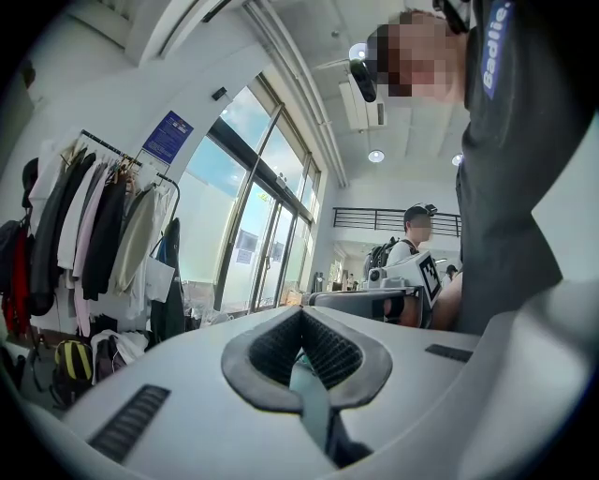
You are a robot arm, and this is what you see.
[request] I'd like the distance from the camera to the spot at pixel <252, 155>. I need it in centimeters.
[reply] The spot at pixel <252, 155> sits about 203.4 cm away.
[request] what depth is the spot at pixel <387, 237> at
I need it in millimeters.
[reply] It's roughly 4364 mm from the lens.
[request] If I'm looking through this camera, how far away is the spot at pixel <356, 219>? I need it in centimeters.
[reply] About 495.0 cm from the camera.
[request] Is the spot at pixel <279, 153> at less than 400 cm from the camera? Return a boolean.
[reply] True
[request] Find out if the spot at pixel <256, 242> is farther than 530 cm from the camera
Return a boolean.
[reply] False
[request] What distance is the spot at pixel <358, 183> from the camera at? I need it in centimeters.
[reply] Roughly 519.5 cm.
